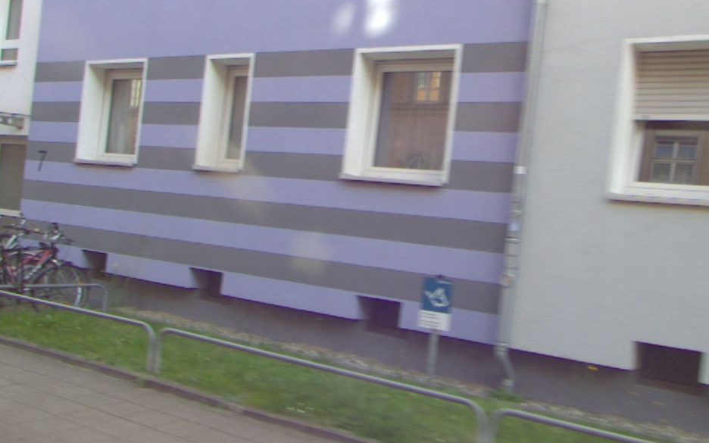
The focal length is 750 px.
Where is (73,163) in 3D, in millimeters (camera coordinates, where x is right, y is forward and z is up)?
(-3899, 10725, 767)

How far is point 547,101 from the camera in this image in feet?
22.6

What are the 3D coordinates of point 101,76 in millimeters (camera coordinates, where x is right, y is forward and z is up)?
(-3580, 10977, 1975)

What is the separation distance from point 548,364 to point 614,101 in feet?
7.80

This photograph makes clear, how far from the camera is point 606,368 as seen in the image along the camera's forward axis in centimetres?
650

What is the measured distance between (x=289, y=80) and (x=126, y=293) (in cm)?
362

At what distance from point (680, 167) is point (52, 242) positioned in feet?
27.7

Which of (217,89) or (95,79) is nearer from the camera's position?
(217,89)

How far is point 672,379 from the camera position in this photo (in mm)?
6328

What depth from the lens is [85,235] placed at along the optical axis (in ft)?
34.4

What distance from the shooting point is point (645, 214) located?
632 centimetres

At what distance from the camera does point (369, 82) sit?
27.3ft

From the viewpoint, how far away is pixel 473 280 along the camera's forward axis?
7184 mm

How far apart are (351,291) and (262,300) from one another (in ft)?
4.16

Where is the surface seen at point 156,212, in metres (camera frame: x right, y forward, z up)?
(-2.53, 9.78, 0.10)

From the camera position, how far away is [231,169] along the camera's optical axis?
9535 mm

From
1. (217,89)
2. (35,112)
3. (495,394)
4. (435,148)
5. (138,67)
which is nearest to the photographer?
(495,394)

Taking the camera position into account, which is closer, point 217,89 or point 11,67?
point 217,89

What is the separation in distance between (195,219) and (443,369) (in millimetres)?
3747

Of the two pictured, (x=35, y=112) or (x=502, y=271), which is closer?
(x=502, y=271)

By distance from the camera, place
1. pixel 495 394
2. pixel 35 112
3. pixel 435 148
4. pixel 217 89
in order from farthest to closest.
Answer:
1. pixel 35 112
2. pixel 217 89
3. pixel 435 148
4. pixel 495 394

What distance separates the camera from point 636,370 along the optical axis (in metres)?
6.40

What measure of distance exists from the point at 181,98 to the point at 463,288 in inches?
180
